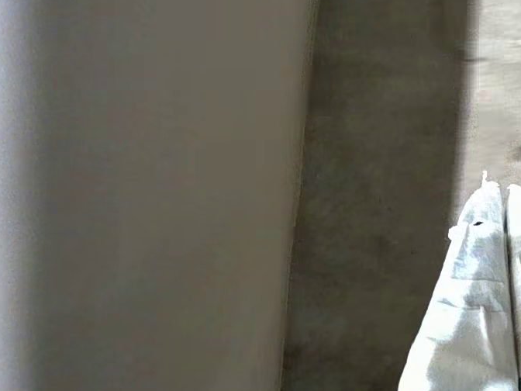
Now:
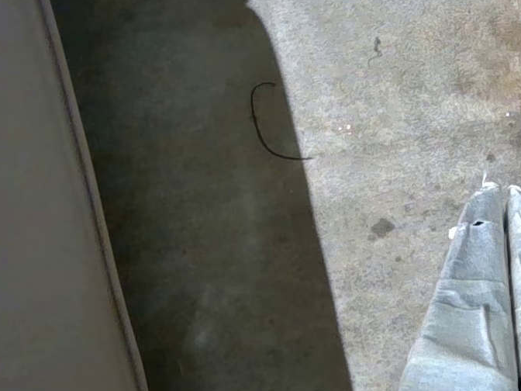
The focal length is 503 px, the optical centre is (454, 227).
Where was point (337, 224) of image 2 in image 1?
[484, 134]
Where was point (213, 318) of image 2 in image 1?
[333, 188]
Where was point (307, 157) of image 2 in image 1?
[476, 59]
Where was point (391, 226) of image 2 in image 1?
out of view
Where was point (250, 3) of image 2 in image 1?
out of view
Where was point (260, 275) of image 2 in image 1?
[393, 160]
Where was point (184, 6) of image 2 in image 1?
out of view
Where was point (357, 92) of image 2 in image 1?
out of view
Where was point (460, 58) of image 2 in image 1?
out of view
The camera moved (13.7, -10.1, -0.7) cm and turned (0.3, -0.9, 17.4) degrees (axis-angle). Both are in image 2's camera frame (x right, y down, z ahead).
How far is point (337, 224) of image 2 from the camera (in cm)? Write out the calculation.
Same point in image 1: (484, 134)
Lens distortion: small
Without the rotation = (484, 134) rotated by (-0.3, 0.9, -17.4) degrees = (463, 131)
Parallax in x = 463 − 337 = 126 px
Pixels from centre = 463 − 454 = 9 px
Depth = (focal length × move right − pixels from centre × move ahead) ÷ parallax = (503 × 13.7 − 9 × (-0.7)) ÷ 126 = (6891.1 − (-6.3)) ÷ 126 = 6897.4 ÷ 126 = 54.7 cm
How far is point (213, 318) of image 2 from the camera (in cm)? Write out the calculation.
Same point in image 1: (333, 188)
Lens distortion: small
Without the rotation = (333, 188) rotated by (-0.3, 0.9, -17.4) degrees = (336, 227)
Parallax in x = 336 − 213 = 123 px
Pixels from centre = 336 − 454 = -118 px
Depth = (focal length × move right − pixels from centre × move ahead) ÷ parallax = (503 × 13.7 − (-118) × (-0.7)) ÷ 123 = (6891.1 − 82.6) ÷ 123 = 6808.5 ÷ 123 = 55.4 cm
